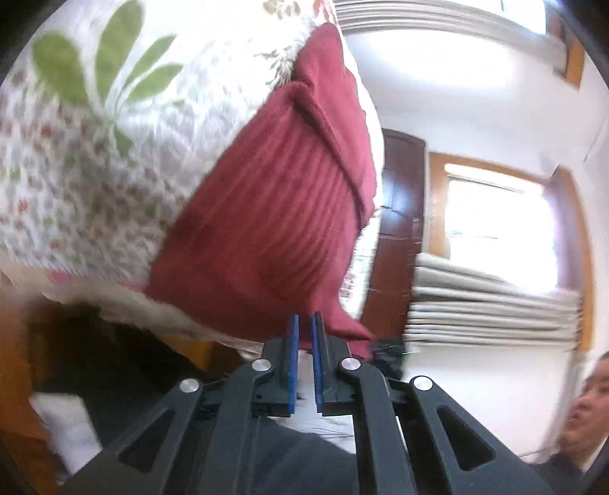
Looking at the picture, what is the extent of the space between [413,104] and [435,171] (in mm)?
766

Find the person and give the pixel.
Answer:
[585,411]

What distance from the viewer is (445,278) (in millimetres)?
1198

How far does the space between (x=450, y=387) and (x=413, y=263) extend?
830 mm

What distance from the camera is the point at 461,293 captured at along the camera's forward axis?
1.151m

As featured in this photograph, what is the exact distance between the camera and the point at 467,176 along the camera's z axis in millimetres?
1495

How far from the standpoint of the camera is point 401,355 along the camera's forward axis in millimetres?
551

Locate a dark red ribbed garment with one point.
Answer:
(274, 213)

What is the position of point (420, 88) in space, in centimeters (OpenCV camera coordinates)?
(102.3, -151.1, 146.8)

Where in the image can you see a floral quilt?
(95, 171)

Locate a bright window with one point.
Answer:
[494, 229]

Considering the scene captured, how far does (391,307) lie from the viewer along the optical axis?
131.5 cm

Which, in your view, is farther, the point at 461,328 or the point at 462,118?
the point at 462,118

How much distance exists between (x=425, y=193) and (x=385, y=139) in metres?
0.562

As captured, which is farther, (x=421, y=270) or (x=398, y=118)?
(x=398, y=118)

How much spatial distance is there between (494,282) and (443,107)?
1.624 meters

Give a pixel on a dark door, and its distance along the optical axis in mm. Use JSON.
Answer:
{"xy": [399, 209], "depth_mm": 1477}

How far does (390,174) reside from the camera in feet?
5.107

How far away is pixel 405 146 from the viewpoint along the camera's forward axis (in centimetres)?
161.2

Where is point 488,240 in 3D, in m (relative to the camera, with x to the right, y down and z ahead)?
(1.392, -0.148, 1.372)

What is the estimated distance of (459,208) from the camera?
1.516m

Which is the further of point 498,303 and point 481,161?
point 481,161
